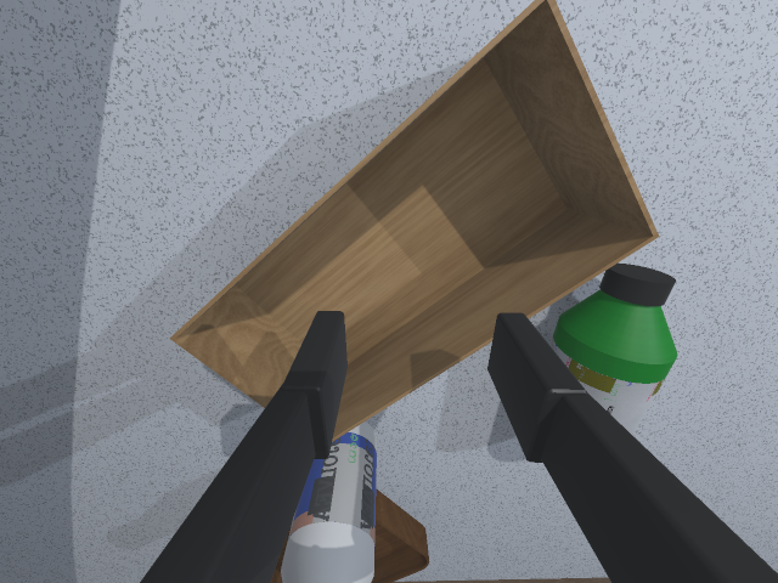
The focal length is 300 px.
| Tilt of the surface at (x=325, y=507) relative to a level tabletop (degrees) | 90 |
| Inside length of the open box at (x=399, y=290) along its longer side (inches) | 7.3 |
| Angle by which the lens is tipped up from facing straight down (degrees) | 25 |
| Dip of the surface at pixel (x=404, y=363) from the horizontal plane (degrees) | 90 |
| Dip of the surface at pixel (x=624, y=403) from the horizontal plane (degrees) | 8 |
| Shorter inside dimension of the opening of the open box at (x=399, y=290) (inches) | 3.6 |
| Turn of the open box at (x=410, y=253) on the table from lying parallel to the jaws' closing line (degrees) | 40 |
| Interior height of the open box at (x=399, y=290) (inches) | 2.4 |
